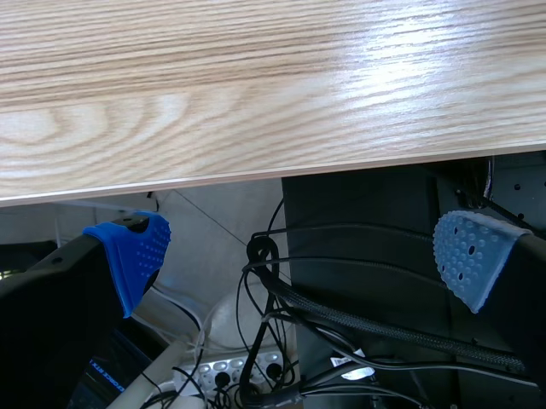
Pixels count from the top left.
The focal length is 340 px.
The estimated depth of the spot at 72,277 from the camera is 7.3 cm.
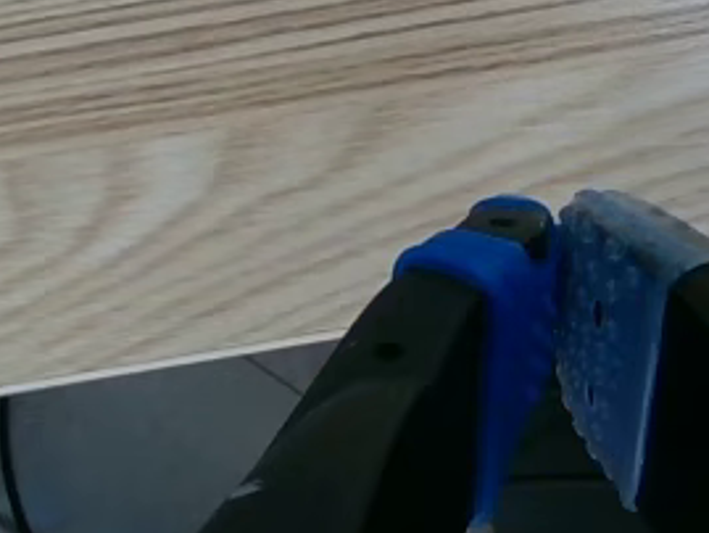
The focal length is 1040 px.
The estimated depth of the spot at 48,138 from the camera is 16.5 cm.
